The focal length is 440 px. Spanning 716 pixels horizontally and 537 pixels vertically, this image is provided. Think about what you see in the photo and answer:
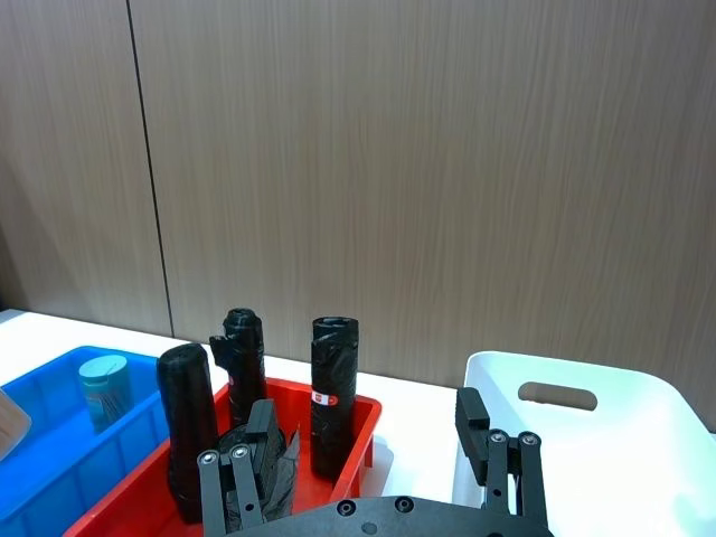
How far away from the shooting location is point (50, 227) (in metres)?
0.75

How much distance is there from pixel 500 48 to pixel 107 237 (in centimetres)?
64.4

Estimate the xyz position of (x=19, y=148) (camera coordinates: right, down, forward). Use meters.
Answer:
(-0.549, -0.198, 0.712)

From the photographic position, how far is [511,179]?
0.51 metres

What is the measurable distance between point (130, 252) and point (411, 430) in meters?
0.52

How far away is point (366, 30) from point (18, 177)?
2.073 ft

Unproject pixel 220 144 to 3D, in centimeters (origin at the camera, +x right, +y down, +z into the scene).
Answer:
(-18.8, -17.3, 61.2)

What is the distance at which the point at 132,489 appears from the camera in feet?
1.16

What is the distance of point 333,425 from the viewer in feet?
1.41

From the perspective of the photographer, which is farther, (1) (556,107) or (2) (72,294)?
(2) (72,294)

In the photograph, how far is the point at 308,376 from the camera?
0.65 metres

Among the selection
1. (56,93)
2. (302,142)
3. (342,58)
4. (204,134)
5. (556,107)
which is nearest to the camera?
(556,107)

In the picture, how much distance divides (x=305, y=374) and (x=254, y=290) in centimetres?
14.8

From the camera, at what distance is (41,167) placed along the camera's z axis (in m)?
0.71

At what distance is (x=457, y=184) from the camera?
20.97 inches

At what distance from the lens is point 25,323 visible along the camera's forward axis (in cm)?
78.6

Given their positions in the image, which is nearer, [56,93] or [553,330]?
[553,330]

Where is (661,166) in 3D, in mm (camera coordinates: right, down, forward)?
(324, -109, 462)

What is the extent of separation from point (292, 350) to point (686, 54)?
23.46 inches

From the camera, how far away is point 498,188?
519 millimetres

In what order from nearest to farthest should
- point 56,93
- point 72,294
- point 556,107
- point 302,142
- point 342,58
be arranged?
point 556,107 < point 342,58 < point 302,142 < point 56,93 < point 72,294

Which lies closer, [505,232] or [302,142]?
[505,232]

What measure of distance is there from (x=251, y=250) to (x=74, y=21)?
15.87 inches
